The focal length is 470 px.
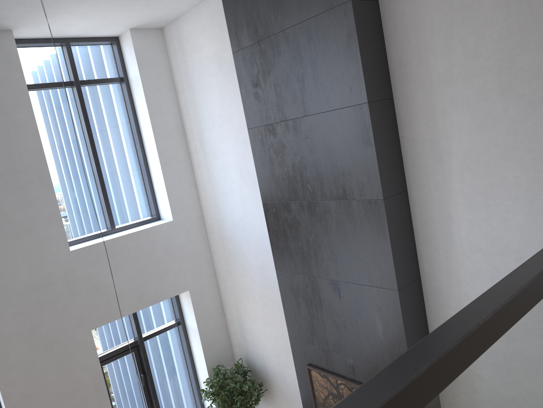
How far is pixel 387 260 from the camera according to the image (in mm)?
3687

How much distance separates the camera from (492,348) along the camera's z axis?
78cm

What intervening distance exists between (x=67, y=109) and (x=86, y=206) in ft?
3.91

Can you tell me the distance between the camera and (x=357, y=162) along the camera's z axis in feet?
12.1

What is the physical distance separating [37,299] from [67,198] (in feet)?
4.14

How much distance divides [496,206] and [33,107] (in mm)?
4968

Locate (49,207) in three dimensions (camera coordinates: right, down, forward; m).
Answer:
(-2.42, 0.04, 5.11)

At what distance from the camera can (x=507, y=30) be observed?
2.93 m

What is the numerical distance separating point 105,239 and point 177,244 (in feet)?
3.00

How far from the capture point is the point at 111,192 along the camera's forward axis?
19.7 ft

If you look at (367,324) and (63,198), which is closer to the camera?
(367,324)

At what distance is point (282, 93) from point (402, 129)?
110 cm

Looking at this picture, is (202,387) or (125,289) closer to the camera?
(125,289)

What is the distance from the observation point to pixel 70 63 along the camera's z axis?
5589 millimetres

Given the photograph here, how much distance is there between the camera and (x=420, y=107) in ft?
11.5

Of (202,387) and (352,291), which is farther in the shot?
(202,387)

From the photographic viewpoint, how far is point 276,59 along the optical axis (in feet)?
13.4

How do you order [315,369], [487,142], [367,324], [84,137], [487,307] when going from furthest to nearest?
[84,137], [315,369], [367,324], [487,142], [487,307]

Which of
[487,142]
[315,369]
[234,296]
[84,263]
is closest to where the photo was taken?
[487,142]

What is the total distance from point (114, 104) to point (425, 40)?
4.12 metres

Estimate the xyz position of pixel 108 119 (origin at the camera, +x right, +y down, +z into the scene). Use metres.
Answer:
(-2.07, -1.08, 6.00)

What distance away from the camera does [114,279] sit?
555 cm

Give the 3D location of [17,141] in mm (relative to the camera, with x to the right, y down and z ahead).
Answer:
(-2653, -651, 4917)
